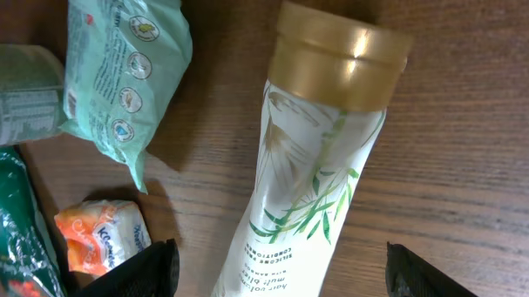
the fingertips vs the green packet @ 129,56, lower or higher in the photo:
lower
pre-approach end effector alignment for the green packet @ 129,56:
left: 7.0 centimetres and up: 5.9 centimetres
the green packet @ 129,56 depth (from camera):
13.5 centimetres
